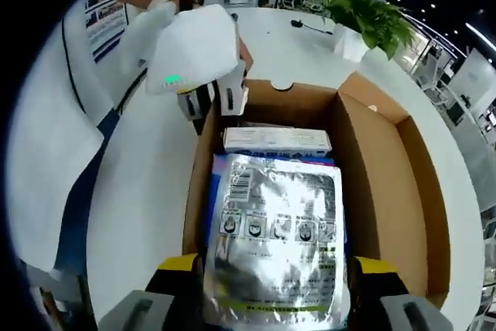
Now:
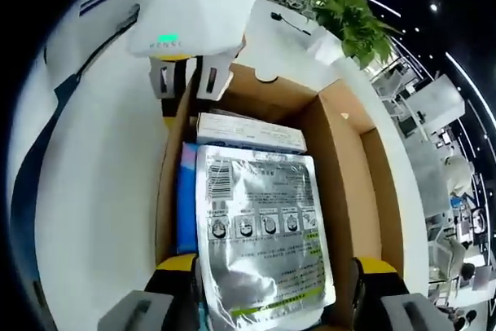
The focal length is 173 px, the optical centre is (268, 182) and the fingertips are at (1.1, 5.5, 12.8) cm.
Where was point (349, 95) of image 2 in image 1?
[370, 86]
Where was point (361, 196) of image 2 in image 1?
[396, 189]
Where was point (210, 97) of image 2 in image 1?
[233, 113]
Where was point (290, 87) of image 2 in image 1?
[308, 90]
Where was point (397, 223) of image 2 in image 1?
[442, 219]
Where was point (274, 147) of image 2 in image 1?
[297, 150]
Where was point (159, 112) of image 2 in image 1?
[193, 131]
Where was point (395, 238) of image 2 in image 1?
[441, 237]
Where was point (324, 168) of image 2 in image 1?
[351, 164]
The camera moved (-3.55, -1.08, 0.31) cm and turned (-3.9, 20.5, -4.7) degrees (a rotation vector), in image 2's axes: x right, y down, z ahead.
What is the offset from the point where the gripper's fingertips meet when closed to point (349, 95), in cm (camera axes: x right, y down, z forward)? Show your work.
In image 1: (370, 86)
Lens distortion: too large to triangulate
Depth by eye ≈ 20.7 cm
Right of the camera ≈ 11.8 cm
Down from the camera ≈ -12.5 cm
From the fingertips = (right, down, depth) − fingertips = (11.8, -12.5, 20.7) − (1.1, 5.5, 12.8) = (10.7, -18.0, 7.9) cm
Would the fingertips close on that exact spot? no
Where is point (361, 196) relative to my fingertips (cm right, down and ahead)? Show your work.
In image 1: (396, 189)
Lens distortion: too large to triangulate
Depth by eye ≈ 19.1 cm
Right of the camera ≈ 11.5 cm
Down from the camera ≈ 1.7 cm
From the fingertips = (right, down, depth) − fingertips = (11.5, 1.7, 19.1) − (1.1, 5.5, 12.8) = (10.4, -3.8, 6.3) cm
Would the fingertips close on that exact spot? no
